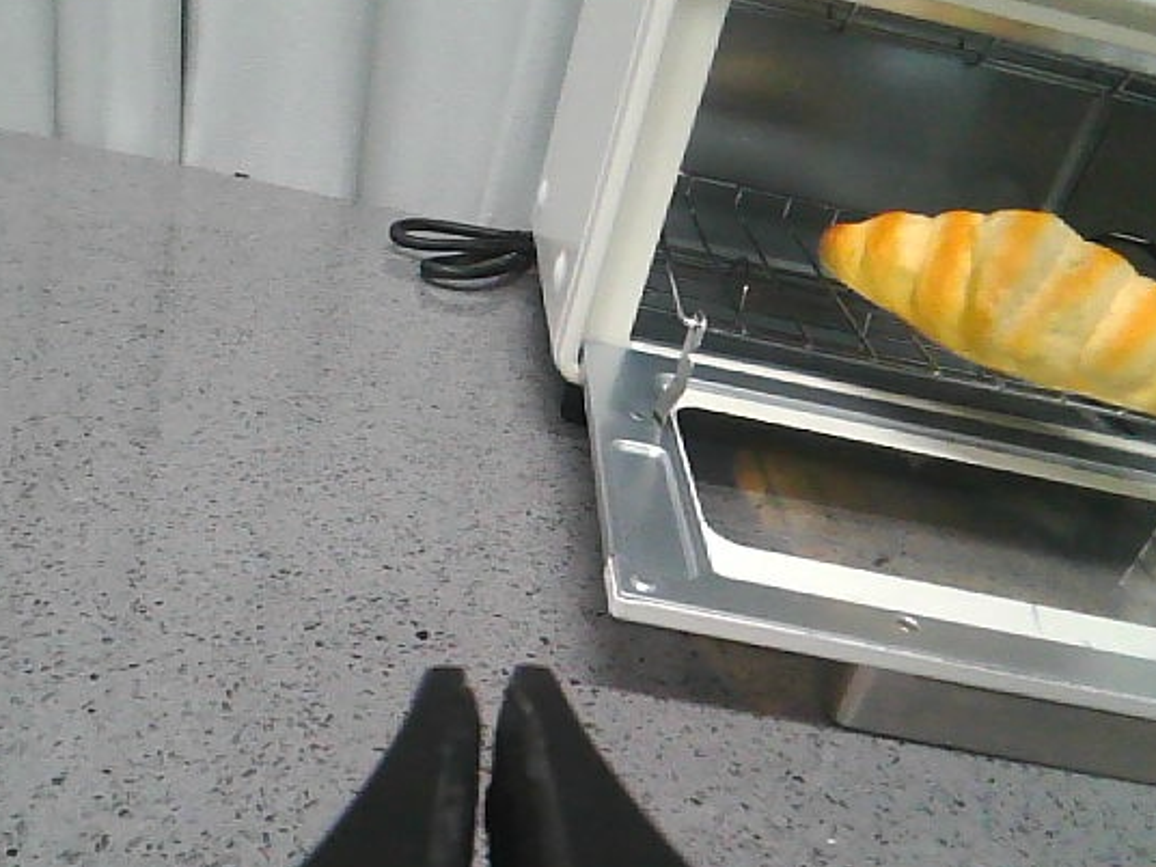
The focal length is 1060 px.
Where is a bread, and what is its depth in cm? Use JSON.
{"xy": [1006, 290], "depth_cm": 37.0}
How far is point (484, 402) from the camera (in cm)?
45.3
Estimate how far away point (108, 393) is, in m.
0.39
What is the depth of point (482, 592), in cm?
33.2
